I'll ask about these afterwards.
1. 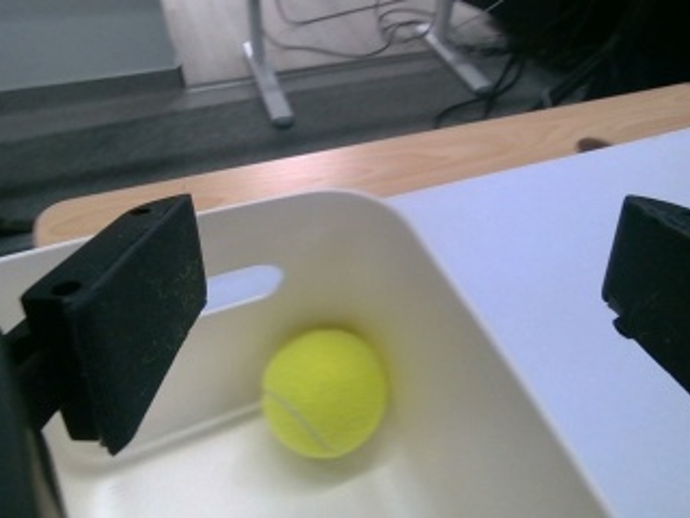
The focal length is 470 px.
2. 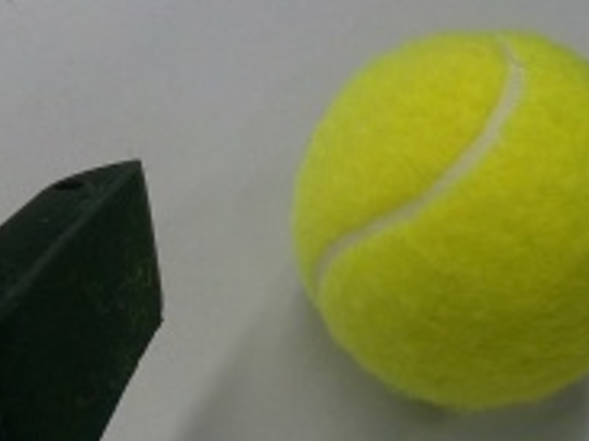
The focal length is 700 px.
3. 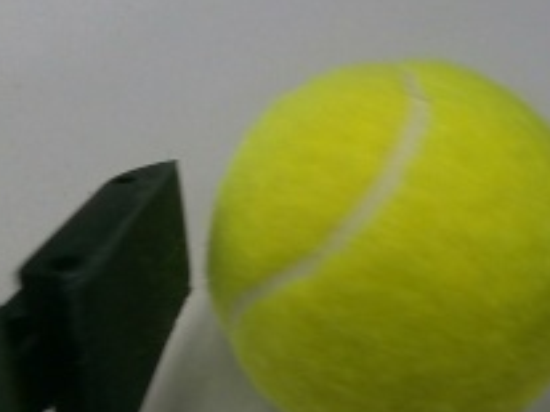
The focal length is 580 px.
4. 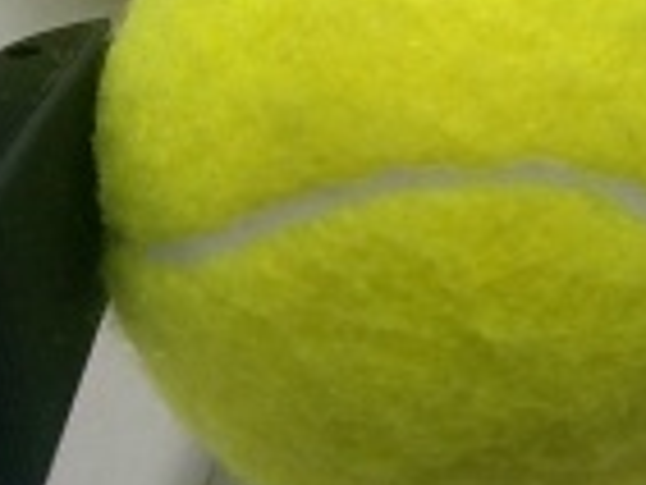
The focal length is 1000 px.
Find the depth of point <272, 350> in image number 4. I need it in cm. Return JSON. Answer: {"result_cm": 6.6}
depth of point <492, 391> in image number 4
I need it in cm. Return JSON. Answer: {"result_cm": 6.2}
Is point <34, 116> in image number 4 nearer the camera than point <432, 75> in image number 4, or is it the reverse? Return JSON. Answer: {"result": "point <432, 75> in image number 4"}
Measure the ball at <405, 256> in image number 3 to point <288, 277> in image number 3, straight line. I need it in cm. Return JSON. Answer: {"result_cm": 1.6}
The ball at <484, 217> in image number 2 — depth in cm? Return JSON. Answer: {"result_cm": 9.4}
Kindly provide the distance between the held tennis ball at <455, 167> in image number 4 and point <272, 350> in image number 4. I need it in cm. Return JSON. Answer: {"result_cm": 1.8}
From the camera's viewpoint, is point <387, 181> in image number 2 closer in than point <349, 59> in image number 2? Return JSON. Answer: {"result": true}
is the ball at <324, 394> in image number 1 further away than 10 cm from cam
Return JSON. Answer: {"result": true}
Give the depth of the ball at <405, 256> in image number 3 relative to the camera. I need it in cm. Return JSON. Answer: {"result_cm": 7.1}
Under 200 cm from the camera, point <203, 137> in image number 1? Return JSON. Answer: {"result": true}
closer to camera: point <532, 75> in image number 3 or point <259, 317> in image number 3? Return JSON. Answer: {"result": "point <259, 317> in image number 3"}
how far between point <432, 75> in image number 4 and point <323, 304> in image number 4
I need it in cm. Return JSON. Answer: {"result_cm": 1.6}
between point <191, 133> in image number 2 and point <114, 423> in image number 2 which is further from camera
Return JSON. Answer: {"result": "point <191, 133> in image number 2"}
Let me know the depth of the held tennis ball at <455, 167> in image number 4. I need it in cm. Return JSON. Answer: {"result_cm": 5.8}
